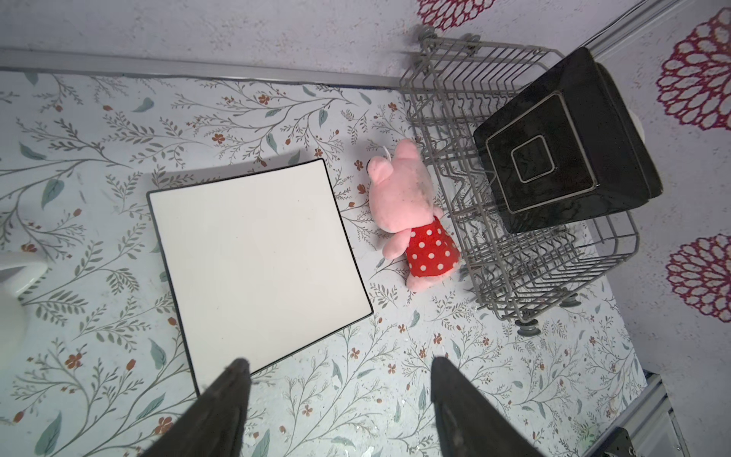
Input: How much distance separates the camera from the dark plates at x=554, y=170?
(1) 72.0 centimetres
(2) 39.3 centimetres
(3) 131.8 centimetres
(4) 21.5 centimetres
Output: (2) 39.3 centimetres
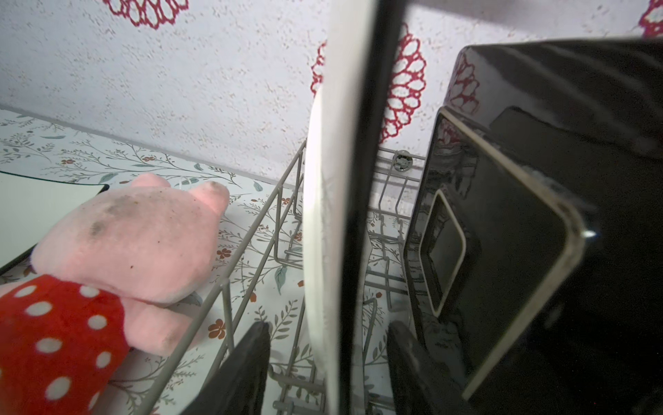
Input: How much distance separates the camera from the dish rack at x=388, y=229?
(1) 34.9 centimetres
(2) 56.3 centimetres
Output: (1) 34.9 centimetres
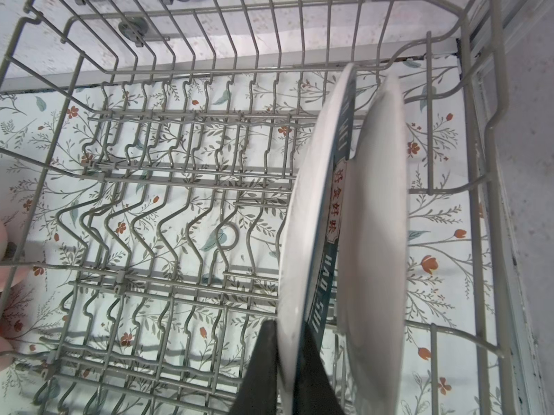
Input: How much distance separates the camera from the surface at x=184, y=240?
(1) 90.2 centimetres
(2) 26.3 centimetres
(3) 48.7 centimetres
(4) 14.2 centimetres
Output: (2) 26.3 centimetres
